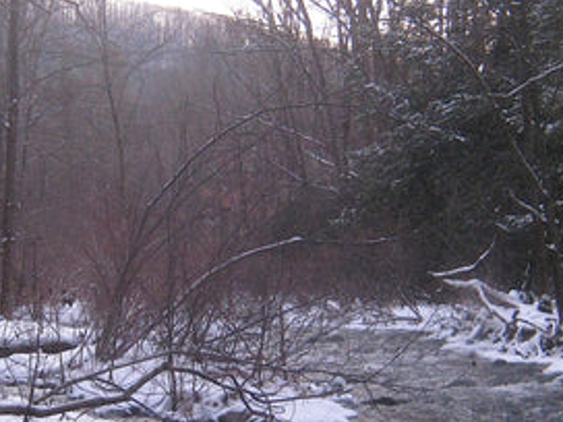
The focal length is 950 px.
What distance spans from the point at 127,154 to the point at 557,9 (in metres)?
9.37

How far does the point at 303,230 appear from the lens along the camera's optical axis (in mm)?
14042

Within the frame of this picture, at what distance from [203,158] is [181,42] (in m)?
23.5

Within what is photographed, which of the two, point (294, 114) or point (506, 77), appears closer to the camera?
point (506, 77)

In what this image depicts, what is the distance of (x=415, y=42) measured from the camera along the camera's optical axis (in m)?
23.0

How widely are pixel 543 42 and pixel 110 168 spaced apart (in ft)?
29.4

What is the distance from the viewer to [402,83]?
24.7 m

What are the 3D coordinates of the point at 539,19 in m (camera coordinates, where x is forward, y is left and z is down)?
(19.14, -5.04, -3.75)

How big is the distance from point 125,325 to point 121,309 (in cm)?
40

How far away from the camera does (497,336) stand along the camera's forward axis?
1679cm

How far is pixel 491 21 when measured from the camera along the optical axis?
2221cm

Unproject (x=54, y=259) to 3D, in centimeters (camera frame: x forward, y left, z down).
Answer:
(1370, 333, 71)

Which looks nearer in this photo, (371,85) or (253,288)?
(253,288)

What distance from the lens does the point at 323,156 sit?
27939mm

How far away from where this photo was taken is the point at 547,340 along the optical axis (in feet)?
50.6

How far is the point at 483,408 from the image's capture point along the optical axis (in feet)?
37.8

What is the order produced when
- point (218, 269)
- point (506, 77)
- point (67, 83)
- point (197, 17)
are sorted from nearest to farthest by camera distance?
point (218, 269) → point (506, 77) → point (67, 83) → point (197, 17)

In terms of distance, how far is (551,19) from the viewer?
19.0 meters

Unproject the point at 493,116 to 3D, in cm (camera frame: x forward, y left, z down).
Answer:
(2161, -471, -209)

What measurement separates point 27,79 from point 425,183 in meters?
9.60

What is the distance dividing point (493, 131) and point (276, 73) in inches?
326

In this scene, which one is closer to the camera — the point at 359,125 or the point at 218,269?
the point at 218,269

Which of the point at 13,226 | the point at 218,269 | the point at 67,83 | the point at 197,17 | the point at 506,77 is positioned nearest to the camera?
the point at 218,269
